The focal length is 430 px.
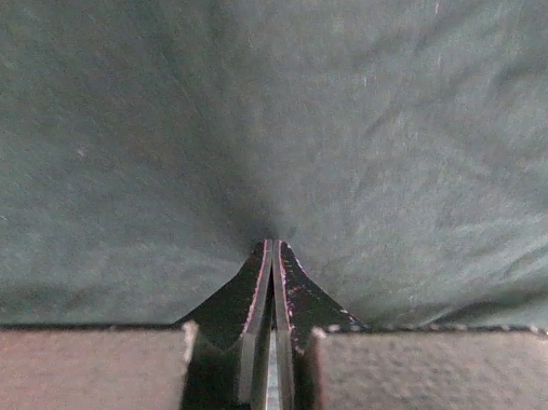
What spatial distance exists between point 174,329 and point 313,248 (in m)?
0.14

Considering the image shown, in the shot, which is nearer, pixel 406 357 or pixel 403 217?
pixel 406 357

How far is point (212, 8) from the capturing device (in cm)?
12.4

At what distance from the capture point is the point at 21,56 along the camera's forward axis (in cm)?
12.6

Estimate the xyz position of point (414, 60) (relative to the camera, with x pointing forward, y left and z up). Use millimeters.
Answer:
(141, -46, 48)

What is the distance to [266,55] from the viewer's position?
0.13m

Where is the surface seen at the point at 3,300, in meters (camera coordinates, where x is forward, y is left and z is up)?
(0.169, 0.107, -0.038)

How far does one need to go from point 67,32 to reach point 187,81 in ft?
0.12

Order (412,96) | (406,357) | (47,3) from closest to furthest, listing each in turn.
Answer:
(406,357) < (47,3) < (412,96)

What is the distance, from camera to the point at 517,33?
14.2 centimetres

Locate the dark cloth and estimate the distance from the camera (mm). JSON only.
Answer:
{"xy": [307, 97], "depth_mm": 143}

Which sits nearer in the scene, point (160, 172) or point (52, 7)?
point (52, 7)

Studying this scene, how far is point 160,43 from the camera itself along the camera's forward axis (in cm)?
12.7

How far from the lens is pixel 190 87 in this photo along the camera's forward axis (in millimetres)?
135

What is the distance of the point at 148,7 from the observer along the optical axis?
0.12 m

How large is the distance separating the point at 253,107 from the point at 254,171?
23mm

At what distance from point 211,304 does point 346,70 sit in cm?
8.9

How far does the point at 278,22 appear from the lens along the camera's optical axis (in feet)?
0.43
